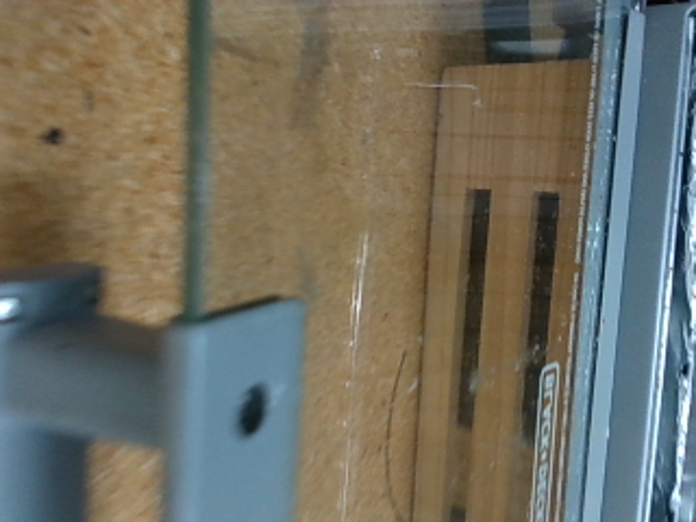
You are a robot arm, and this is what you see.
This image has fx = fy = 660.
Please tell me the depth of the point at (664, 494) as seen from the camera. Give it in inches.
Approx. 8.9 inches
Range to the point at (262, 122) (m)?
Approx. 0.173 metres
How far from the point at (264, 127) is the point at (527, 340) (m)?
Approx. 0.119 metres
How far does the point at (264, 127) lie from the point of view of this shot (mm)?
Approx. 173 millimetres
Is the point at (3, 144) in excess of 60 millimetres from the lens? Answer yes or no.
Yes
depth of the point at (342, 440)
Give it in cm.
Approx. 22.0 centimetres
